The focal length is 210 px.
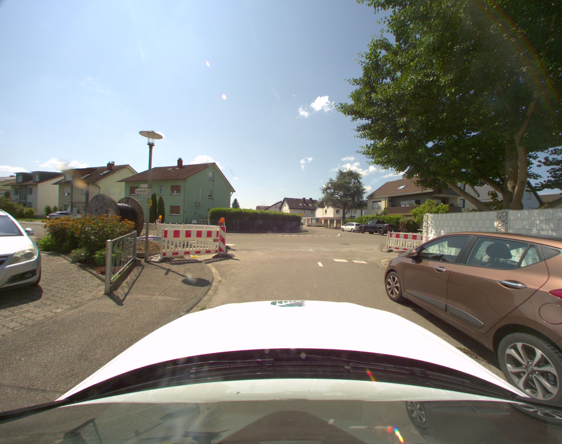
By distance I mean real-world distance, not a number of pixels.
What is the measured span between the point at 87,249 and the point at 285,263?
594cm

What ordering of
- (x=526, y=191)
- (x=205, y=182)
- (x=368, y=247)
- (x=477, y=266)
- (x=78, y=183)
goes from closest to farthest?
(x=477, y=266) → (x=526, y=191) → (x=368, y=247) → (x=205, y=182) → (x=78, y=183)

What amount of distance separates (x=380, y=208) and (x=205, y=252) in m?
39.4

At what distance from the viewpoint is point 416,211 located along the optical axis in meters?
28.4

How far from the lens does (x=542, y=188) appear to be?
654cm

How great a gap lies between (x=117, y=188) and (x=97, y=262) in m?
39.3

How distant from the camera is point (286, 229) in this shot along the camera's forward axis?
26.9 meters

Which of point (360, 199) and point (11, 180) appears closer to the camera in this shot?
point (360, 199)

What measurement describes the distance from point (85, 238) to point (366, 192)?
4689 cm

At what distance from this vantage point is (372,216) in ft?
115

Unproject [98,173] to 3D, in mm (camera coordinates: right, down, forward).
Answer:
(-32763, -8257, 36909)

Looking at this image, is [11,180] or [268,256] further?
[11,180]

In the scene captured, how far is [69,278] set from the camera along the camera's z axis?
15.0ft

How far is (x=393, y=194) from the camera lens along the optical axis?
37806mm

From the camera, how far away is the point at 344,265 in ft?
24.4

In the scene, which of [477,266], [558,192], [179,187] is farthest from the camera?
[179,187]

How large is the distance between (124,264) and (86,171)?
46.3 m

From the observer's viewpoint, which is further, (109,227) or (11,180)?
(11,180)

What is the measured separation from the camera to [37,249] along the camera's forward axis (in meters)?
3.88

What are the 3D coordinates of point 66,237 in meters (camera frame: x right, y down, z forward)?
(-7.86, 0.59, 7.56)

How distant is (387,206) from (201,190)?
32126mm

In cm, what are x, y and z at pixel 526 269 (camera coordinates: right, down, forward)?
(231, 46, 200)

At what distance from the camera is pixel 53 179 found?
40882 mm
